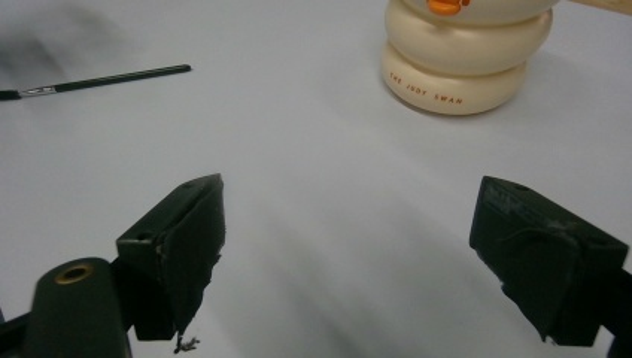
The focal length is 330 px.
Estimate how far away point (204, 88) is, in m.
0.270
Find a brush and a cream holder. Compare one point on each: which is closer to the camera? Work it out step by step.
Brush: pixel (96, 84), depth ≈ 28.3 cm
Cream holder: pixel (453, 58), depth ≈ 19.1 cm
Compare the depths: 19.1 < 28.3
Closer to the camera: cream holder
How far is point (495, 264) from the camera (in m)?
0.084
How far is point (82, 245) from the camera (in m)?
0.186
